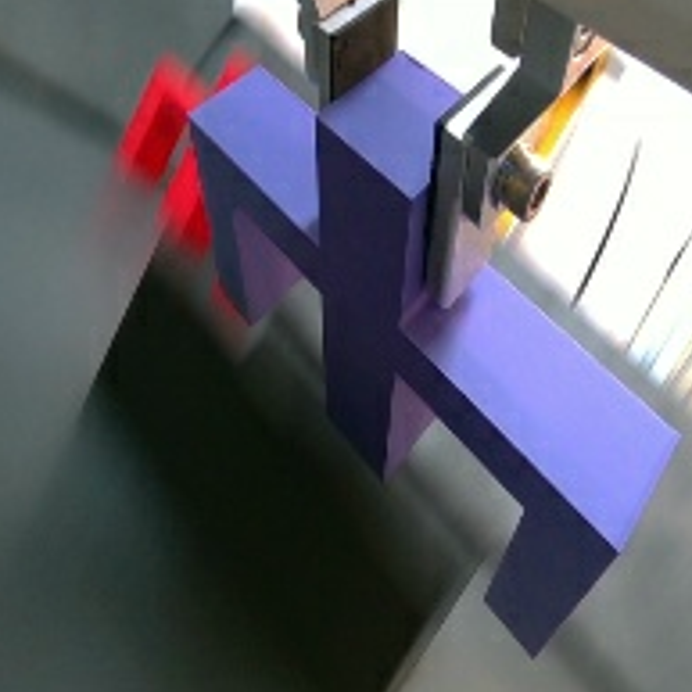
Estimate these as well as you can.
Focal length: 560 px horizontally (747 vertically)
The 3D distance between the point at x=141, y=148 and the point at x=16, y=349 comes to 29.0 cm.
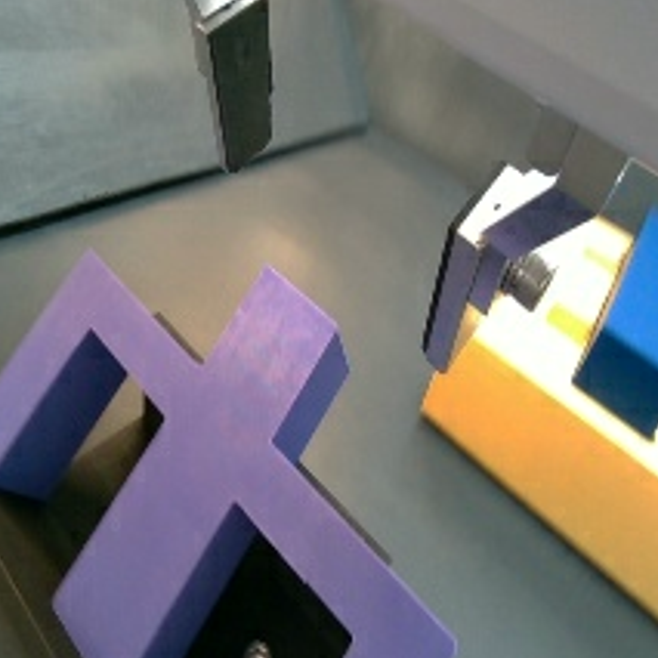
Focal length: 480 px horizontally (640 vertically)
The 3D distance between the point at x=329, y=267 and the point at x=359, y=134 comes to 25.8 cm.
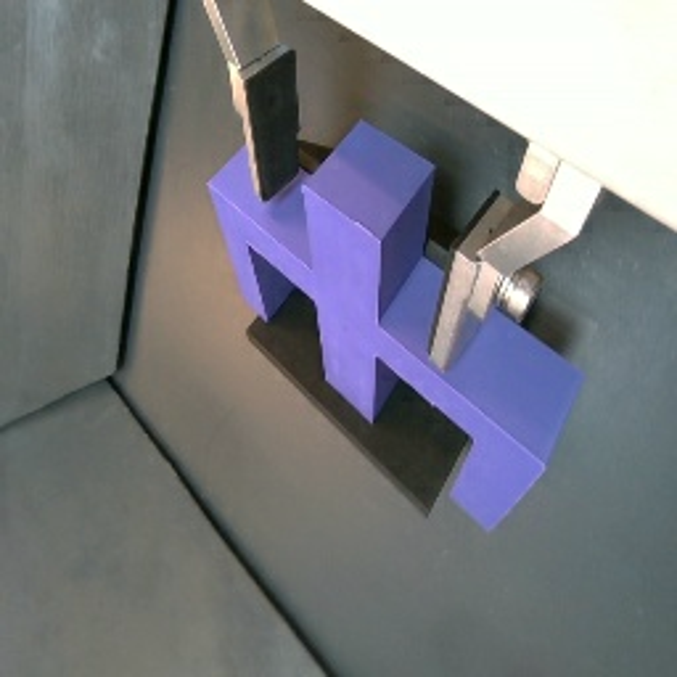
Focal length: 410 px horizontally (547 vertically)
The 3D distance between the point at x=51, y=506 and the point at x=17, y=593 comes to 5.1 cm.
